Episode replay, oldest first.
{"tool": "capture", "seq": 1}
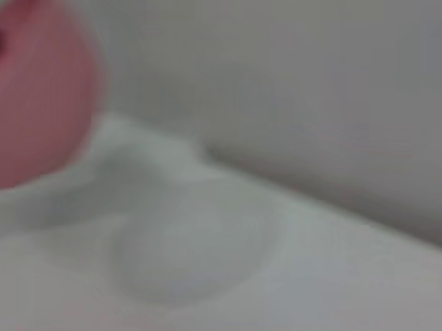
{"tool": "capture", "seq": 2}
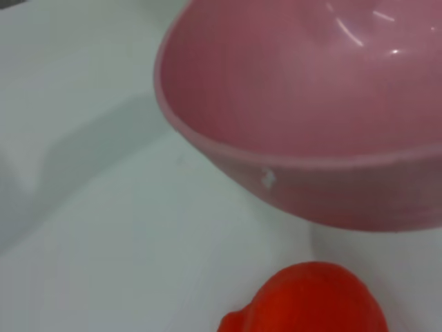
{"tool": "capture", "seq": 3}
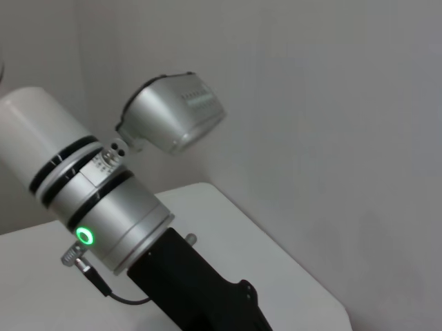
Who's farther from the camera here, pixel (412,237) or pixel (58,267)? Ranking pixel (412,237) and pixel (58,267) by depth, the farther comes out as pixel (58,267).
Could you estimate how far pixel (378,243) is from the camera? From the viewpoint of this photo, pixel (378,243) is 49.9 cm away.
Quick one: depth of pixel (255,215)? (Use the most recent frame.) Along the camera's viewing axis, pixel (255,215) is 72.7 cm out.
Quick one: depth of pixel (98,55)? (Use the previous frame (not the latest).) Looking through the camera, pixel (98,55) is about 45.0 cm away.
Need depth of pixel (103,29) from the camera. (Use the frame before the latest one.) Pixel (103,29) is at a depth of 48.4 cm.
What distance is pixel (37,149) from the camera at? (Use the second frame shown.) The camera is separated from pixel (37,149) by 36.4 cm.
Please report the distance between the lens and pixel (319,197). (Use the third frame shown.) As far as I can tell, pixel (319,197) is 56.5 cm from the camera.
